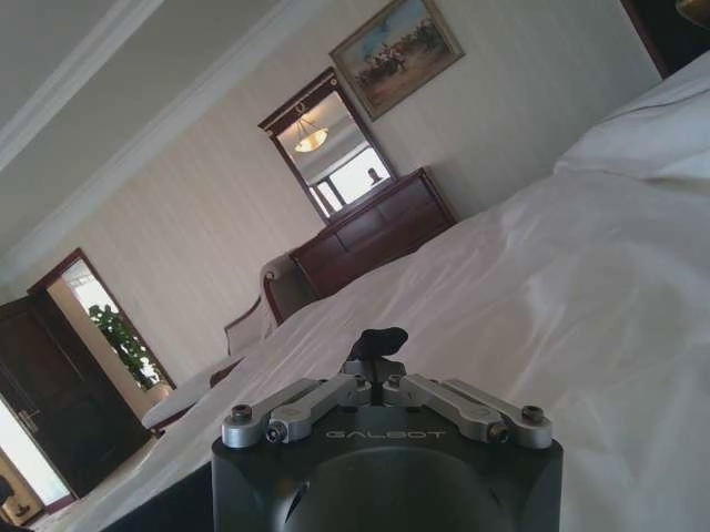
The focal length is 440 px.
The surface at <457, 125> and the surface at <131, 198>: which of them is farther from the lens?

surface at <131, 198>

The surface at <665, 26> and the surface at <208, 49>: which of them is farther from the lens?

surface at <208, 49>

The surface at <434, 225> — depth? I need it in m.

2.92

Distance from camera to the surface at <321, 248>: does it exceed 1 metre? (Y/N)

Y

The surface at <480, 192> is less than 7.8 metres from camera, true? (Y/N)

Y

